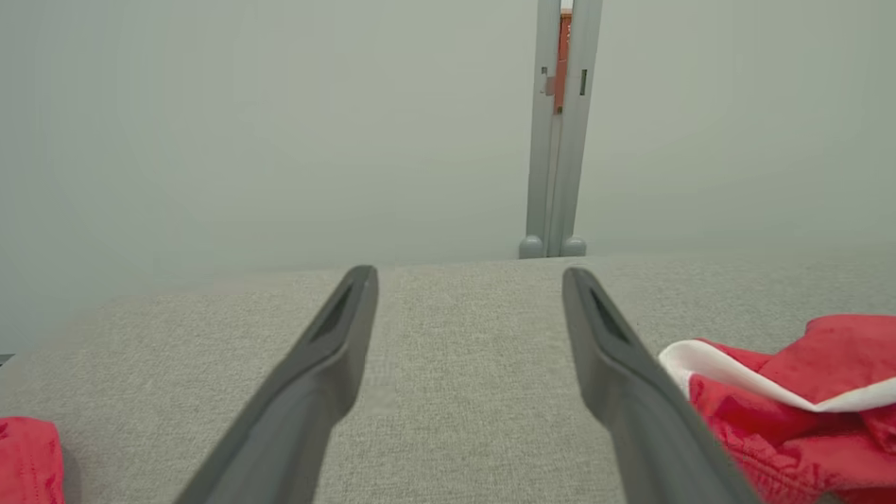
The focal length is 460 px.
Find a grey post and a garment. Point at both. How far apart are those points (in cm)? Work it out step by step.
Grey post: pixel (560, 120), depth ≈ 66.9 cm
Garment: pixel (890, 424), depth ≈ 19.5 cm
Difference in the image plane ≈ 27.5 cm
Depth difference = 66.9 − 19.5 = 47.4 cm
Distance = √(difference in the image plane² + depth difference²) = √(27.5² + 47.4²) = 54.8 cm
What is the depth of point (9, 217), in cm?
66.3
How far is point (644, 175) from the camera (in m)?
0.71
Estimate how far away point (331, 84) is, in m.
0.62
